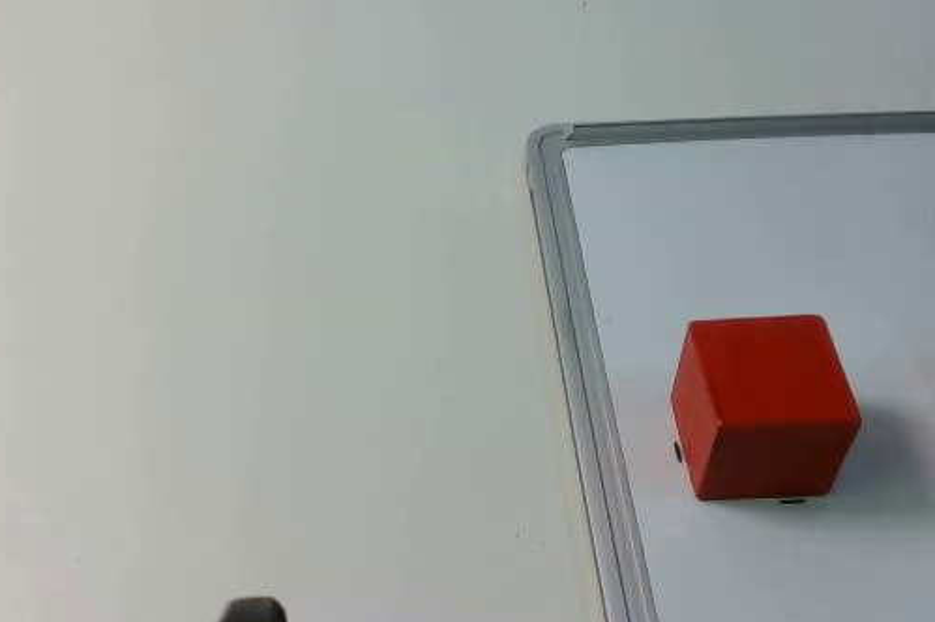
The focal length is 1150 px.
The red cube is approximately 6.9 cm in width.
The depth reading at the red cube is 40.6 cm.
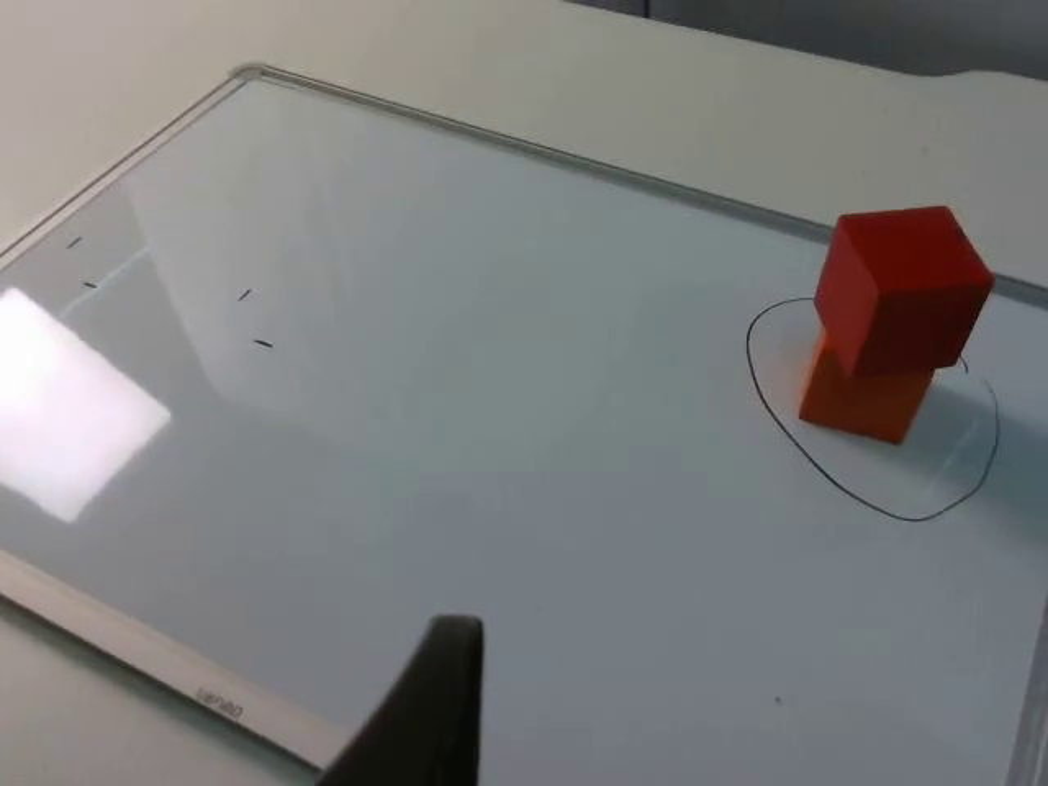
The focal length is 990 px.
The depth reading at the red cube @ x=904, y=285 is 40.0 cm.
